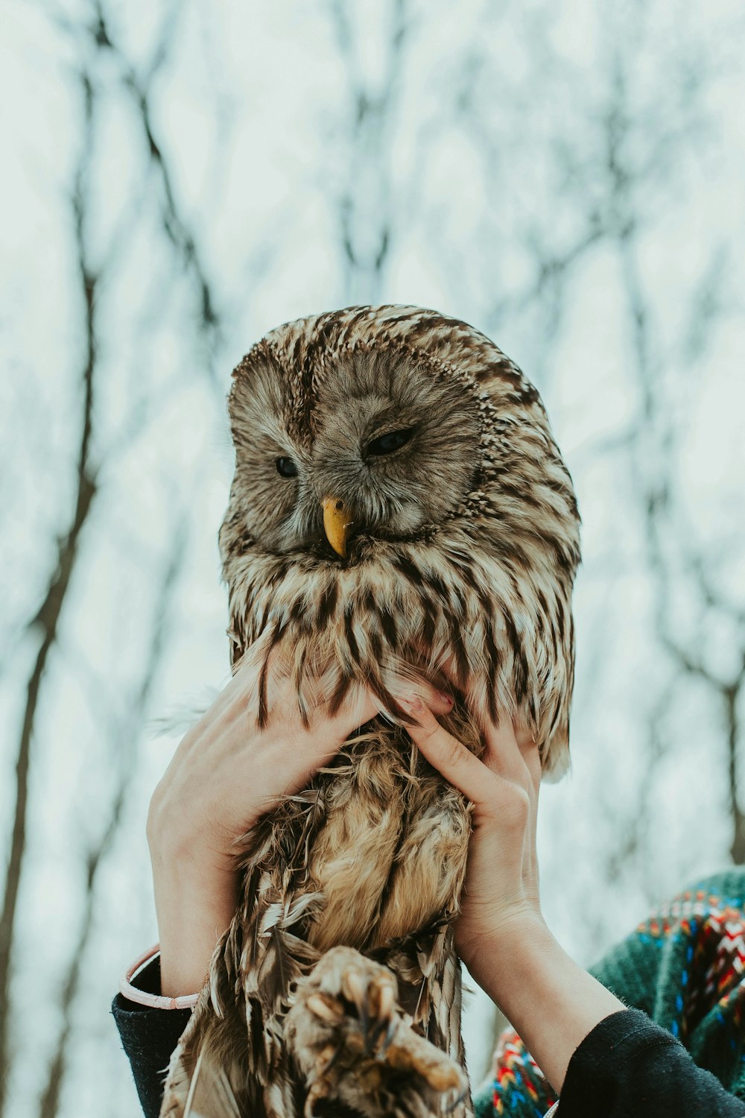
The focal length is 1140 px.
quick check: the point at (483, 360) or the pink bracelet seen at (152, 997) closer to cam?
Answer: pink bracelet seen at (152, 997)
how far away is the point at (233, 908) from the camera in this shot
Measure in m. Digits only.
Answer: 0.800
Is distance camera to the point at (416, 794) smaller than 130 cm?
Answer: yes
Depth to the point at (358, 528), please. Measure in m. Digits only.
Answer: 0.885
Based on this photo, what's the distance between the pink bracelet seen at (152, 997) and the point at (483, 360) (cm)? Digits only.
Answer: 53.8
